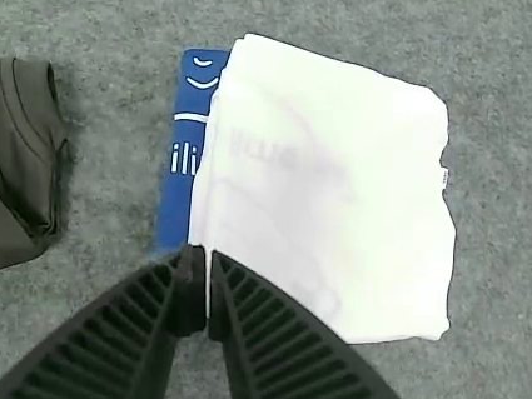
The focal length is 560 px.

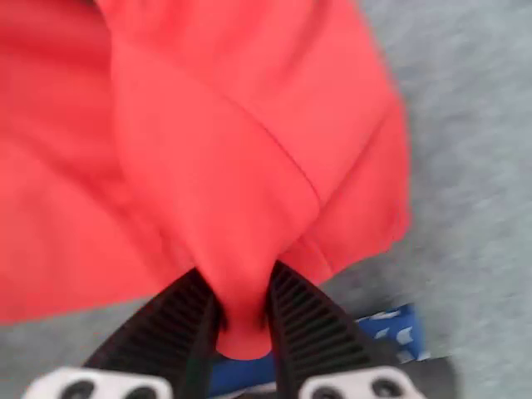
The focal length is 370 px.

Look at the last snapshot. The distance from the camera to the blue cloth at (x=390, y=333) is 0.234 m.
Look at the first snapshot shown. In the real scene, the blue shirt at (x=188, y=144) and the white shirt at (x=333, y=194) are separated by 0.091 m, point to point.
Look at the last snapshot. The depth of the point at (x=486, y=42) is 0.211 m.
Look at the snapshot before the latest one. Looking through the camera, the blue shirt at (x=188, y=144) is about 0.335 m away.
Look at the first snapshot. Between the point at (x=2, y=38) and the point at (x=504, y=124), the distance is 0.372 m.
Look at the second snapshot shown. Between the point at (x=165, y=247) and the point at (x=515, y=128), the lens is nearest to the point at (x=165, y=247).
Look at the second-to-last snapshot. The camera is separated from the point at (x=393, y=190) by 0.318 m.
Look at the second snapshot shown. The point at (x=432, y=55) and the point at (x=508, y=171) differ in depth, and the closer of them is the point at (x=432, y=55).
